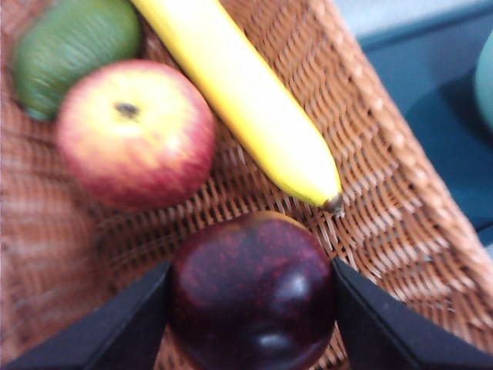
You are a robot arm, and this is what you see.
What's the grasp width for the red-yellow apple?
about 6.6 cm
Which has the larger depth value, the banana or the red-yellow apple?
the banana
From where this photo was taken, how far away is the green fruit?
about 17.5 cm
